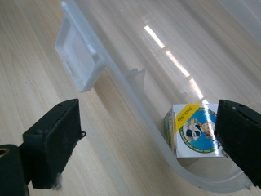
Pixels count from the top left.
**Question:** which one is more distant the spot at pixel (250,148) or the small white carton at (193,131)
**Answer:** small white carton at (193,131)

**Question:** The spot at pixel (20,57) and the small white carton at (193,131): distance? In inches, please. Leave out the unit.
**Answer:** 9.9

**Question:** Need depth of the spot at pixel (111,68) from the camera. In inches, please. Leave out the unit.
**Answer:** 9.6

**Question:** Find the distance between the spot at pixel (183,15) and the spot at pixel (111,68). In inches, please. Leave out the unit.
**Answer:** 5.4

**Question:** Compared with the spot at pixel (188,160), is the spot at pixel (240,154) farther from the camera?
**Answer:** no

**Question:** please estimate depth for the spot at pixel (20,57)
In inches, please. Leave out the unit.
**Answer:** 10.0

